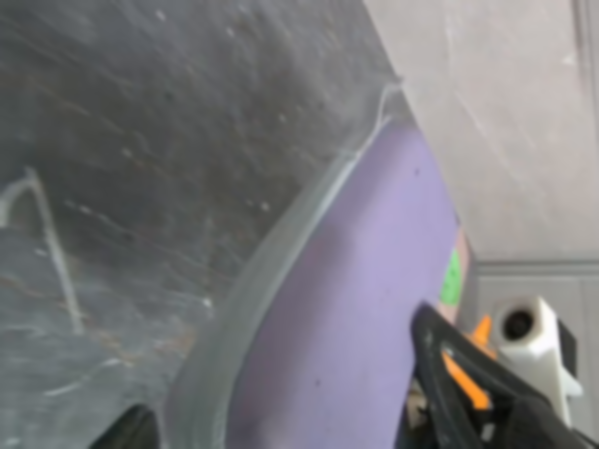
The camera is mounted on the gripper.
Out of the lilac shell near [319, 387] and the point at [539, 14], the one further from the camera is the point at [539, 14].
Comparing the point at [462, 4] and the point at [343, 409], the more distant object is the point at [462, 4].
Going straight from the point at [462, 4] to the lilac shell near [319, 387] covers 47.9 centimeters.
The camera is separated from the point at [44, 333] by 19.8 centimeters.
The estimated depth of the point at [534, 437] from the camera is 8.0 centimeters.
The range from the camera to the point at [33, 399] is 19.4 centimeters.
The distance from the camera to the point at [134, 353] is 23.2 centimeters.
